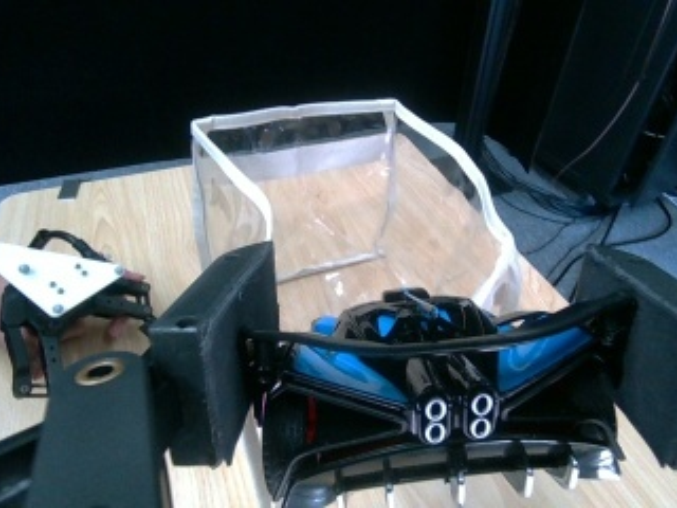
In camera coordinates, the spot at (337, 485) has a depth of 7.7 centimeters.
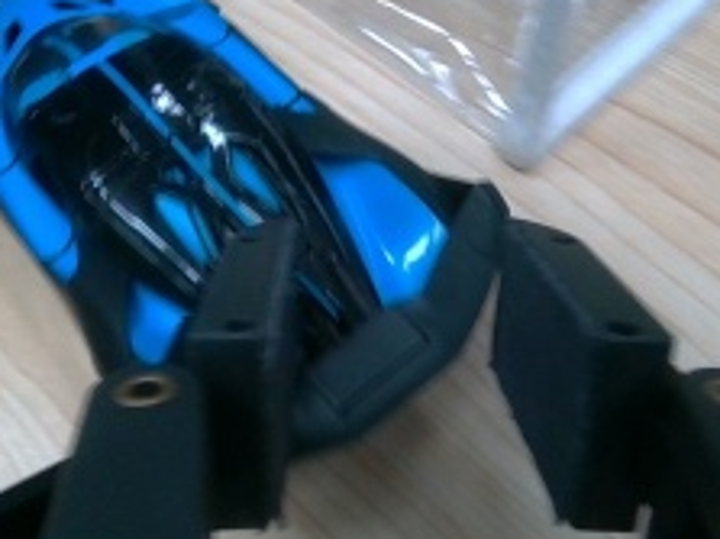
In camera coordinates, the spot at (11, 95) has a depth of 14.1 centimeters.
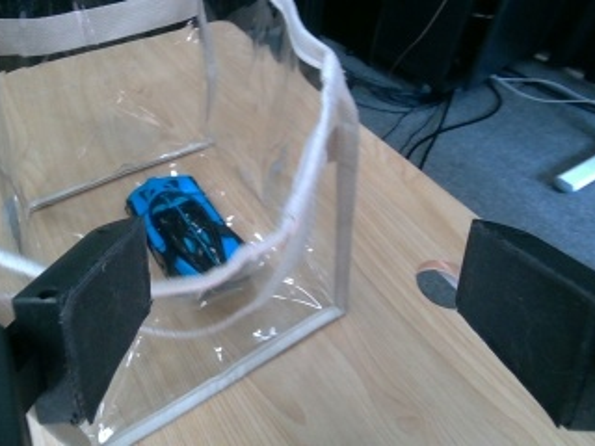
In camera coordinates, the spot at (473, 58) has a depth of 154.9 centimeters.
